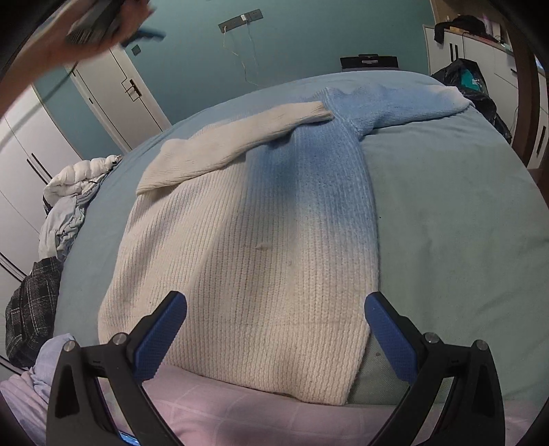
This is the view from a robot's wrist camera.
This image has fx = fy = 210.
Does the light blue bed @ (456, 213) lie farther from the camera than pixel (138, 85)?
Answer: No
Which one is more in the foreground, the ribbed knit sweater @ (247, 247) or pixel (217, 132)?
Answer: The ribbed knit sweater @ (247, 247)
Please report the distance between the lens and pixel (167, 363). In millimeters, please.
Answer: 192 mm
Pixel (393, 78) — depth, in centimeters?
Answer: 45.6 cm
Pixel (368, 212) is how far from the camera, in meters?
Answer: 0.221 m
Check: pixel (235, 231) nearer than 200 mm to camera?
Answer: No
